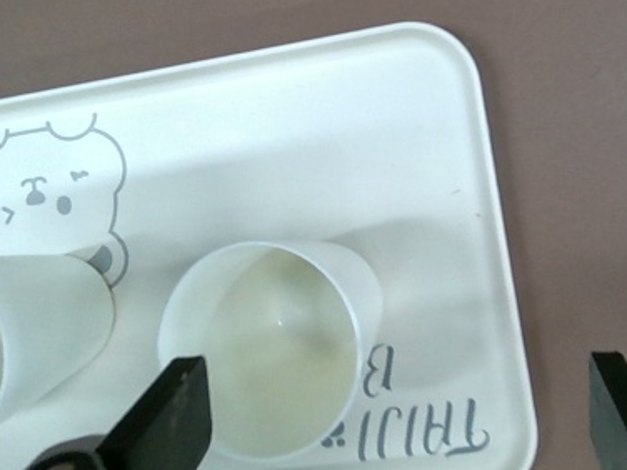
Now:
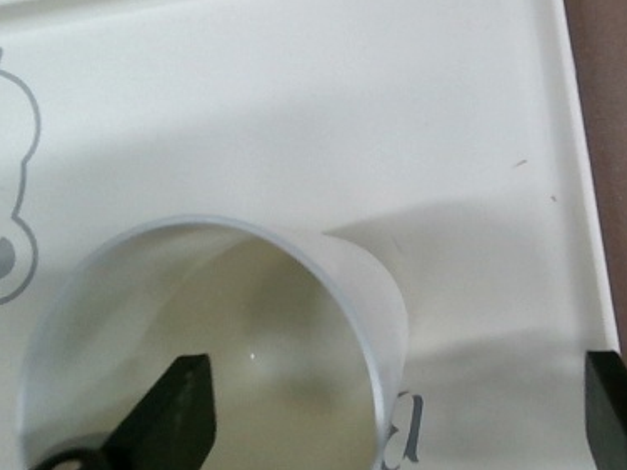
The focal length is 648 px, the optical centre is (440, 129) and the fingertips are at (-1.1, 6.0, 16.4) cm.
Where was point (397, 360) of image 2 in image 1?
[374, 325]
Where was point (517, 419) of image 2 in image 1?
[455, 358]
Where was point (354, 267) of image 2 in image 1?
[345, 264]
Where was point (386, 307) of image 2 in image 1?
[366, 290]
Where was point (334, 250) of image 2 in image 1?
[331, 253]
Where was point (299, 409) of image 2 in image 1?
[311, 356]
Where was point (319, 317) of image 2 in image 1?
[324, 295]
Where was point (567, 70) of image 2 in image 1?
[484, 133]
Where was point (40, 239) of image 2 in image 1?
[129, 245]
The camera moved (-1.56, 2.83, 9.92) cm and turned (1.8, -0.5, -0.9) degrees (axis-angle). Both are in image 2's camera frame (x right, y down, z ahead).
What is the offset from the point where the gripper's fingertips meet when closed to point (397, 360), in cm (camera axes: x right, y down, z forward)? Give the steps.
In image 1: (374, 325)
Lens distortion: small
Without the rotation = (374, 325) rotated by (-1.8, 0.5, 0.9) degrees = (376, 346)
Shift in x = 376 − 397 = -21 px
Pixels from centre = 376 − 440 = -64 px
Depth = (focal length × move right − pixels from centre × move ahead) / shift = (648 × (-1.56) − (-64) × 9.92) / (-21) = (-1010.88 − (-634.88)) / (-21) = -376 / (-21) = 17.9 cm
Right of the camera = (x − centre x) × depth / focal length = (397 − 440) × 17.9 / 648 = -1.2 cm
Down from the camera = (y − centre y) × depth / focal length = (360 − 129) × 17.9 / 648 = 6.4 cm
Offset = (right, down, depth) − fingertips = (-1.2, 6.4, 17.9) − (-1.1, 6.0, 16.4) = (-0.1, 0.4, 1.5) cm
Between the fingers? maybe
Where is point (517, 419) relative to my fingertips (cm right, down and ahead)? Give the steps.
In image 1: (455, 358)
Lens distortion: small
Without the rotation = (455, 358) rotated by (-1.8, 0.5, 0.9) degrees = (457, 381)
Shift in x = 457 − 517 = -60 px
Pixels from centre = 457 − 440 = 17 px
Depth = (focal length × move right − pixels from centre × move ahead) / shift = (648 × (-1.56) − 17 × 9.92) / (-60) = (-1010.88 − 168.64) / (-60) = -1179.52 / (-60) = 19.7 cm
Right of the camera = (x − centre x) × depth / focal length = (517 − 440) × 19.7 / 648 = 2.3 cm
Down from the camera = (y − centre y) × depth / focal length = (419 − 129) × 19.7 / 648 = 8.8 cm
Offset = (right, down, depth) − fingertips = (2.3, 8.8, 19.7) − (-1.1, 6.0, 16.4) = (3.4, 2.8, 3.3) cm
Between the fingers? no
